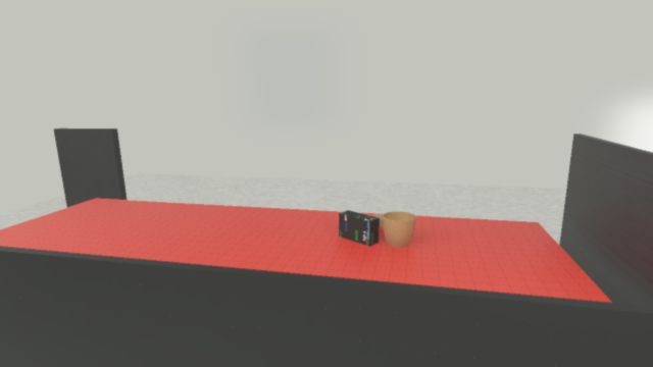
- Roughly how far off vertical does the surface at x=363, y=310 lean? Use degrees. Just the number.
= 0
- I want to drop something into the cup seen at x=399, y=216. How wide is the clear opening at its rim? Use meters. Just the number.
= 0.09
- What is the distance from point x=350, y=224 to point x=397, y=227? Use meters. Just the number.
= 0.14
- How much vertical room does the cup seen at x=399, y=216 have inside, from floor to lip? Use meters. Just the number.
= 0.08
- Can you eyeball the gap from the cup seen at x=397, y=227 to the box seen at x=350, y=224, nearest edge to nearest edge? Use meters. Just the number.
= 0.01
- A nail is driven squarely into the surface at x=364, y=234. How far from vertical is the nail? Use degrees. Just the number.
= 90
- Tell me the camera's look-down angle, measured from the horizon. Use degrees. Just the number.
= 13
